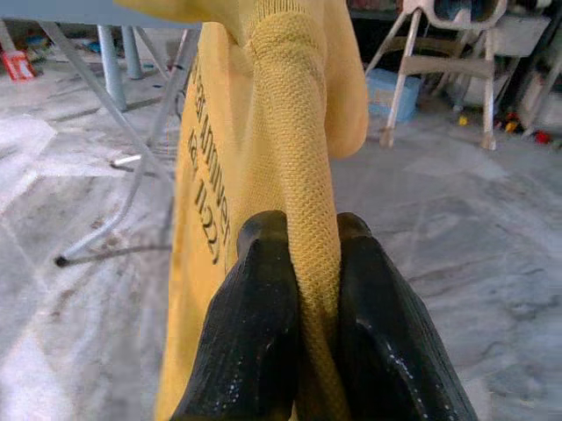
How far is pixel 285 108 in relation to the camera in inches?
3.08

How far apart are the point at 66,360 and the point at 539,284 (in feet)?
4.164

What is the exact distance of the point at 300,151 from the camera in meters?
0.074

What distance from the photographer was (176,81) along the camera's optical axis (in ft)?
2.590

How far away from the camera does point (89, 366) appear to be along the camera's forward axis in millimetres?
804

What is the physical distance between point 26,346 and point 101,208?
0.466 meters

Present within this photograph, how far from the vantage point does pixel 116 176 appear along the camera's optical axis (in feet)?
4.259

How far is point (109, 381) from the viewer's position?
2.562 feet

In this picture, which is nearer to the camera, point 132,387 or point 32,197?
point 132,387

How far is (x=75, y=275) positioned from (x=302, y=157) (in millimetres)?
1079

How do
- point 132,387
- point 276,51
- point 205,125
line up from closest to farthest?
point 276,51
point 205,125
point 132,387

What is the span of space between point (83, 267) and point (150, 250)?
0.179 metres

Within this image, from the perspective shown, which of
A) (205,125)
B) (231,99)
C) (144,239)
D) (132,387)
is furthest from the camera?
(144,239)

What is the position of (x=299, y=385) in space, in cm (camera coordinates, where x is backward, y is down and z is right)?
(-6.2, 3.2, 0.4)

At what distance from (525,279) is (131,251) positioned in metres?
1.166

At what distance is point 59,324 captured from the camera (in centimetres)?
87.1

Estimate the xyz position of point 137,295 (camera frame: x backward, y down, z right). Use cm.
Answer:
(-94.1, 23.7, -37.3)

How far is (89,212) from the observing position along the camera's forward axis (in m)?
1.155

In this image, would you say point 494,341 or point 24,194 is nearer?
point 494,341

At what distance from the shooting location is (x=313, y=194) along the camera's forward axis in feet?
0.232

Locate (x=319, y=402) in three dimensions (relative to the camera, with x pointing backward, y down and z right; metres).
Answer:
(-0.062, 0.034, 0.007)

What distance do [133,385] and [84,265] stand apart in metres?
0.389

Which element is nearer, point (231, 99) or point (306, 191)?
point (306, 191)
